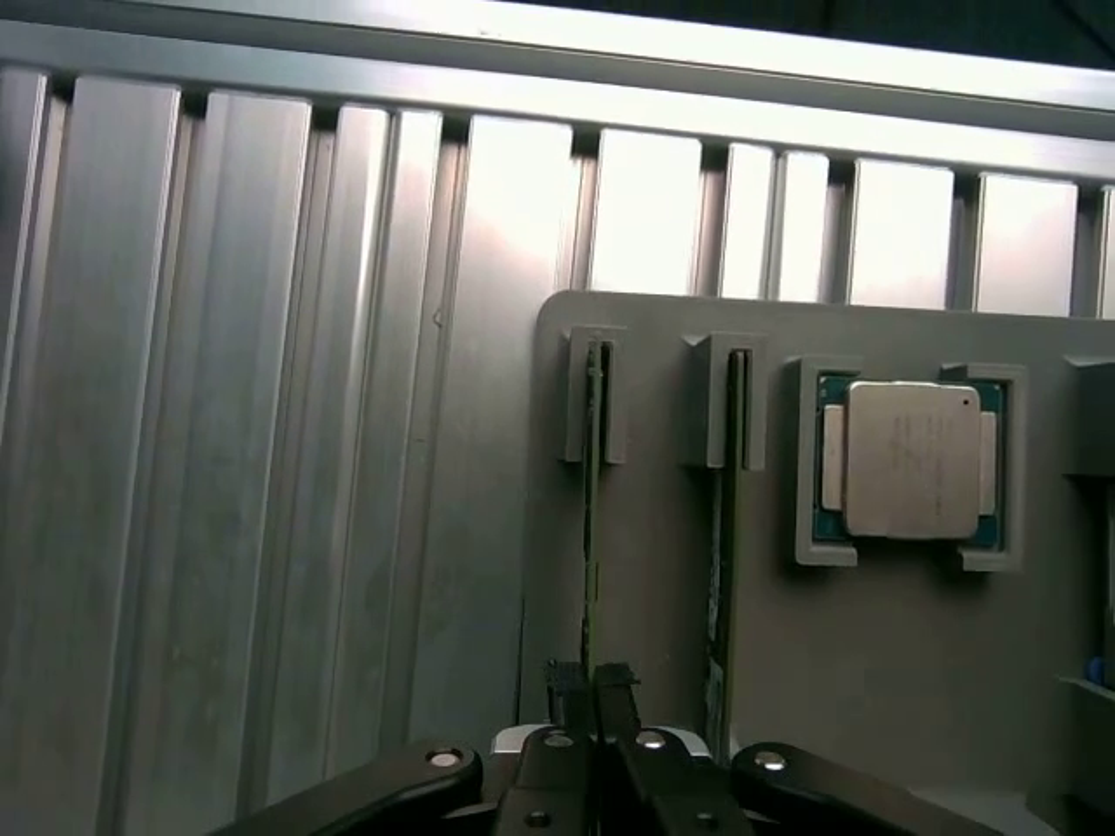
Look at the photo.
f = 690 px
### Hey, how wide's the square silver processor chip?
3.7 centimeters

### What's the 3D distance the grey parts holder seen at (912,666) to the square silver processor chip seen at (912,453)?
6.3 centimeters

